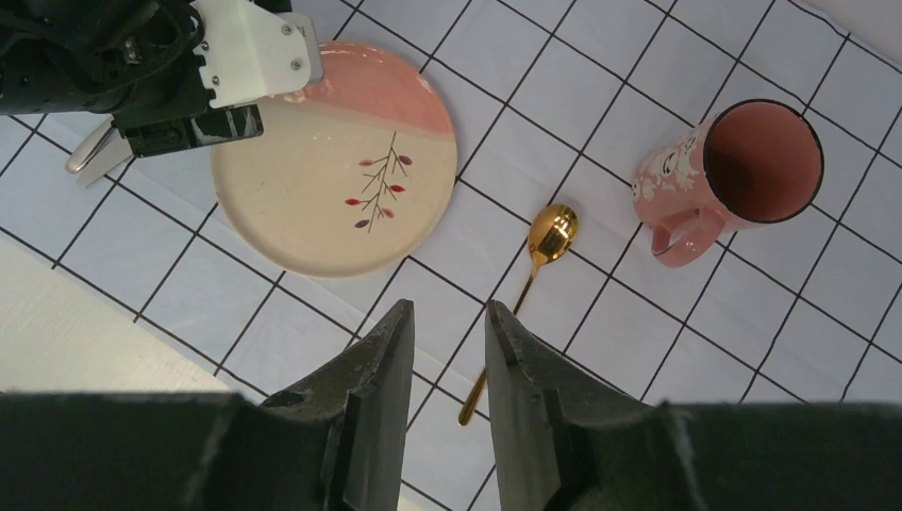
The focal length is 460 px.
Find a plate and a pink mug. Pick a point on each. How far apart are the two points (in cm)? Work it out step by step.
Plate: at (336, 186), depth ~ 40.0 cm
Pink mug: at (734, 180), depth ~ 37.4 cm
Difference in the image plane ~ 33.3 cm
Depth difference = 40.0 - 37.4 = 2.6 cm
Total distance = sqrt(difference in the image plane**2 + depth difference**2) = sqrt(33.3**2 + 2.6**2) = 33.4 cm
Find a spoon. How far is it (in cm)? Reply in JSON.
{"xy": [555, 224], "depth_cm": 39.2}
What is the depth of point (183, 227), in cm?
39.5
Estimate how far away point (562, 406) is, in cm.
6.7
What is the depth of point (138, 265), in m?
0.390
